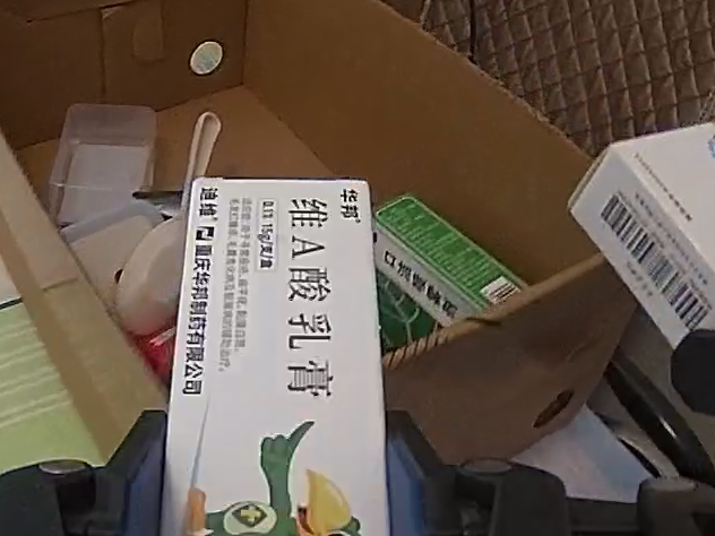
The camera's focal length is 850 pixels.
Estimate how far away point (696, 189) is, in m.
0.183
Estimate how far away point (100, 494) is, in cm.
10.8
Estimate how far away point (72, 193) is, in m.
0.469
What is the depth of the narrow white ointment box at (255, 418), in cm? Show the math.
True size ~ 3.7 cm
Edges: (166, 418), (385, 418)
Size in the image = 385 - 166 = 219 px
Depth = focal length * true size / size in the image = 850 * 3.7 / 219 = 14.4 cm
